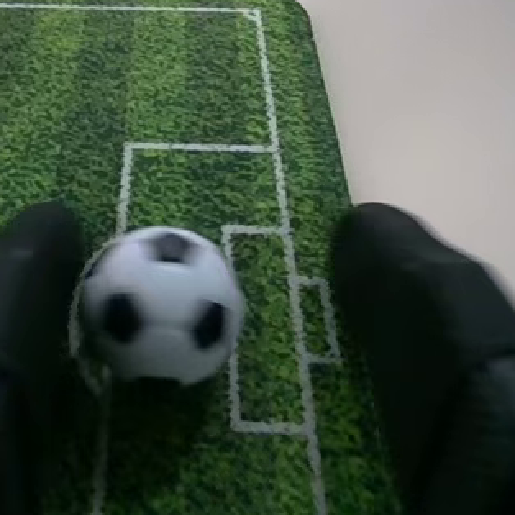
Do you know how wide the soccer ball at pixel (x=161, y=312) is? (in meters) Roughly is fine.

0.02 m

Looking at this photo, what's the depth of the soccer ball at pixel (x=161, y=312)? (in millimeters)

85 mm

